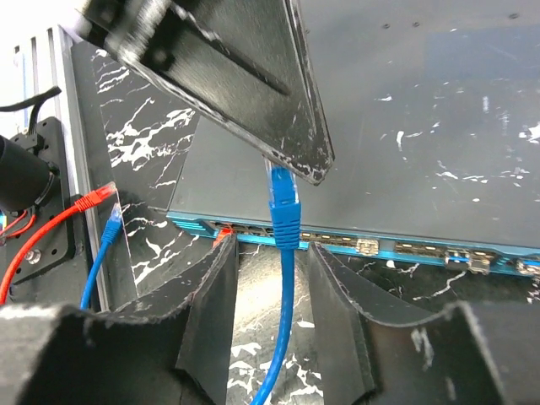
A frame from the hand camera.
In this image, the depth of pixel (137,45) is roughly 9.8cm.
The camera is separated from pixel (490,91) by 22.6cm.
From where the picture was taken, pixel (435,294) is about 22.2cm away.
